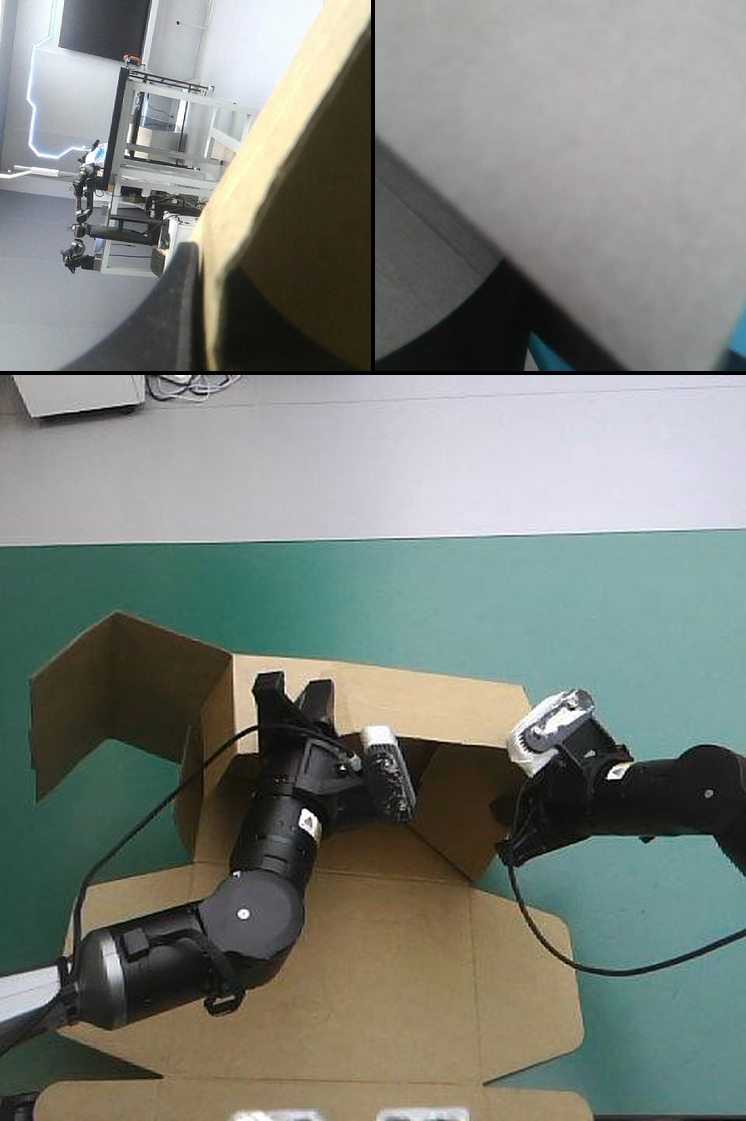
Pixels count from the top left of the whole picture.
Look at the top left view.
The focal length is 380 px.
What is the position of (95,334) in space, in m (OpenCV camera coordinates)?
(-0.702, 1.171, 3.124)

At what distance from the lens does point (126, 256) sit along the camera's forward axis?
112.34 inches

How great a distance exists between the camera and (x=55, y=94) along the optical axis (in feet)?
14.669

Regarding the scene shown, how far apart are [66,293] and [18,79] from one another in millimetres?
2480

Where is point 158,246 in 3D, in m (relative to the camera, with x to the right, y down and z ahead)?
(-0.171, 0.392, 2.506)

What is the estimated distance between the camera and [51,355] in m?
2.889

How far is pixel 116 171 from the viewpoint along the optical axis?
2433 millimetres

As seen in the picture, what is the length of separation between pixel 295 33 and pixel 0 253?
331.5 cm

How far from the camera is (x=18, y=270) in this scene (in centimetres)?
365.7

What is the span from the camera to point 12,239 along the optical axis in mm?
4117

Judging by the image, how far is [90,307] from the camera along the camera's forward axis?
3.389 meters

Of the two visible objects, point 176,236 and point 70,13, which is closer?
point 176,236

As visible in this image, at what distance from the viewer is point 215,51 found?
3.846 meters

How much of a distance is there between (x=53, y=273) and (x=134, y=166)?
5.236 feet

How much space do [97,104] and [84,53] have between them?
1.914 ft

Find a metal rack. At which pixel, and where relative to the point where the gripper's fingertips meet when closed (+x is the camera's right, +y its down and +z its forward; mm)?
(118, 140), offset (-412, -298, 2185)

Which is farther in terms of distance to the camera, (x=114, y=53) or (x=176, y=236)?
(x=114, y=53)
